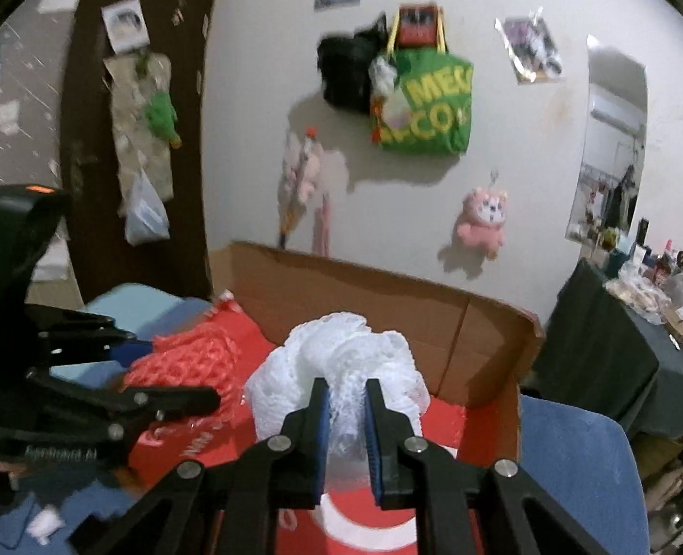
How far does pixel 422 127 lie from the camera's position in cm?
84.4

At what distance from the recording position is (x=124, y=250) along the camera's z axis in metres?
1.086

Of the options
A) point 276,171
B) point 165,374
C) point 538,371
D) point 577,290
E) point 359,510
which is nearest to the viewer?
point 165,374

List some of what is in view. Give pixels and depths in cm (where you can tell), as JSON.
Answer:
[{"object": "box", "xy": [393, 295], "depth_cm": 29.0}, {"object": "red net", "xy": [189, 359]}, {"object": "pink plush", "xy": [483, 218], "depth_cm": 92.5}, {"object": "brown door", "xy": [136, 135], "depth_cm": 94.4}]

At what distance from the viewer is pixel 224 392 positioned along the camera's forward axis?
0.481ft

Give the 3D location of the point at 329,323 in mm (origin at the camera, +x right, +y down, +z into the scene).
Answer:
(-6, 22, 140)

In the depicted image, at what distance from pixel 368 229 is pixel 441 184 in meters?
0.355

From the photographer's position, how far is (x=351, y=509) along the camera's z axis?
19.1 centimetres

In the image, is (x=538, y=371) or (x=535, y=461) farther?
(x=538, y=371)

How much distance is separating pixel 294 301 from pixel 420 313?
0.146 metres

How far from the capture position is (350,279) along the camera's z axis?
0.303 m

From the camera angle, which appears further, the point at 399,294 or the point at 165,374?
the point at 399,294

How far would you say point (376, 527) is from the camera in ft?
0.577

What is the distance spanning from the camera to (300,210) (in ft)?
4.044

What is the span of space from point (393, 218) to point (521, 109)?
2.211 feet

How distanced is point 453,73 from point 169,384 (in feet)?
3.394

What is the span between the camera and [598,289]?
2.257 feet

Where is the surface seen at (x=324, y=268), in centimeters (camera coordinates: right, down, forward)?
(-1.7, -1.0, 31.0)
